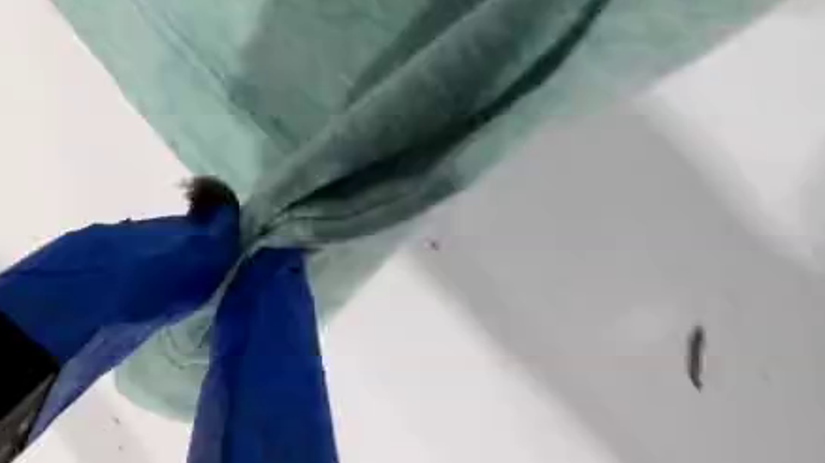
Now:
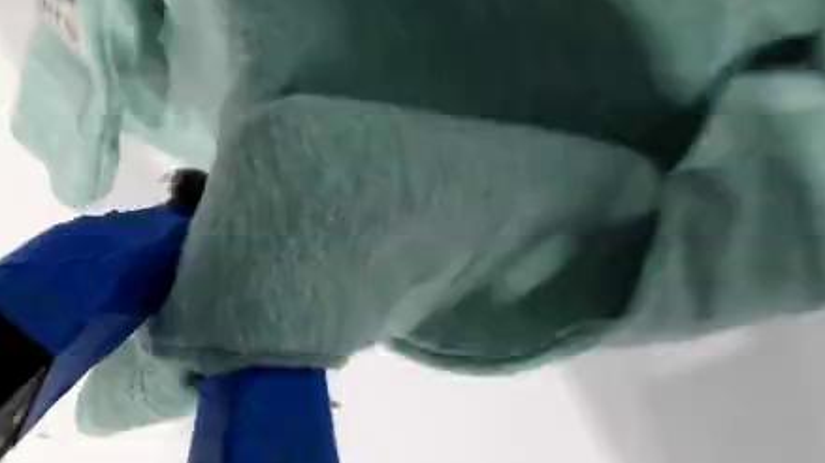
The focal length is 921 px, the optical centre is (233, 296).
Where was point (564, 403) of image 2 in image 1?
[370, 415]
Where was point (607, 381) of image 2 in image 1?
[390, 378]
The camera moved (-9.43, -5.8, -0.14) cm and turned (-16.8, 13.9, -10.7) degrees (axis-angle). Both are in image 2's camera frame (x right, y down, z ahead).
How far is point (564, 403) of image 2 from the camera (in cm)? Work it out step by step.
In image 1: (370, 415)
Lens distortion: small
With the camera's turn undone = (370, 415) rotated by (16.8, -13.9, 10.7) degrees = (146, 146)
Parallax in x = 146 - 564 = -418 px
Pixels from centre = 146 - 233 = -87 px
Depth = (focal length * move right - pixels from centre * move ahead) / parallax = (921 * (-9.43) - (-87) * (-0.14)) / (-418) = (-8685.03 - 12.18) / (-418) = -8697.21 / (-418) = 20.8 cm
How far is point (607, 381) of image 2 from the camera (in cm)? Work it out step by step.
In image 1: (390, 378)
Lens distortion: small
With the camera's turn undone = (390, 378) rotated by (16.8, -13.9, 10.7) degrees = (173, 113)
Parallax in x = 173 - 607 = -434 px
Pixels from centre = 173 - 233 = -60 px
Depth = (focal length * move right - pixels from centre * move ahead) / parallax = (921 * (-9.43) - (-60) * (-0.14)) / (-434) = (-8685.03 - 8.4) / (-434) = -8693.43 / (-434) = 20.0 cm
